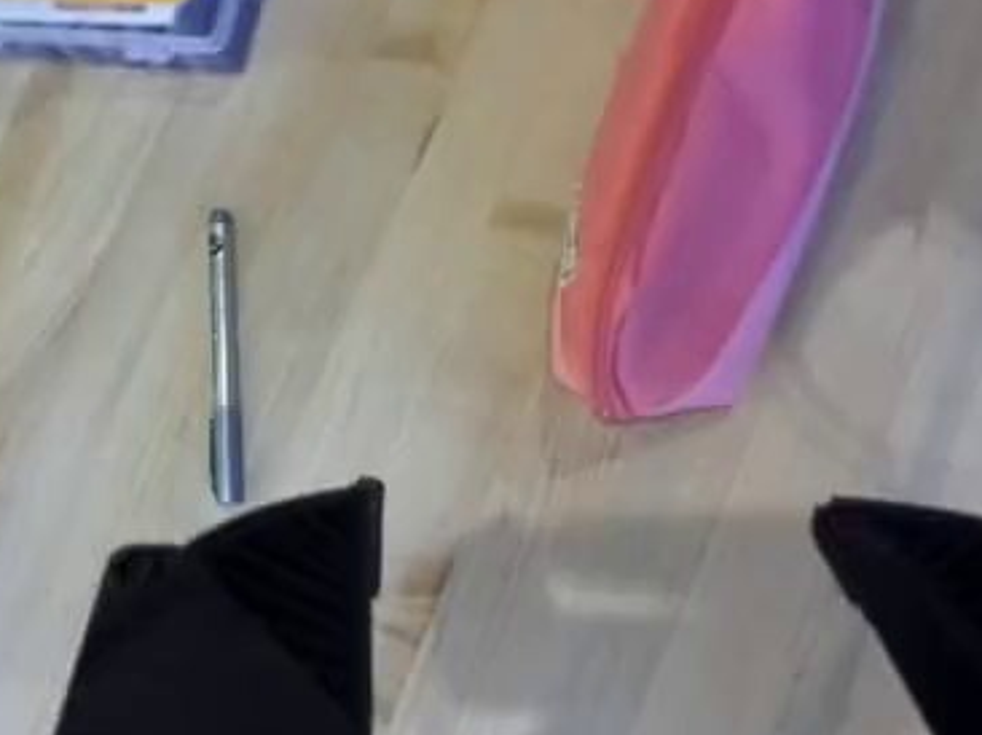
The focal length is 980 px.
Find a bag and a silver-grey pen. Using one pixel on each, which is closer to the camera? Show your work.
Bag: pixel (731, 108), depth ≈ 33.9 cm
Silver-grey pen: pixel (224, 288), depth ≈ 46.7 cm
Comparison: 33.9 < 46.7
Closer: bag
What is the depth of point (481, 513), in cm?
41.7
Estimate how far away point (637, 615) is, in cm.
39.2
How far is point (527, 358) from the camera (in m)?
0.424
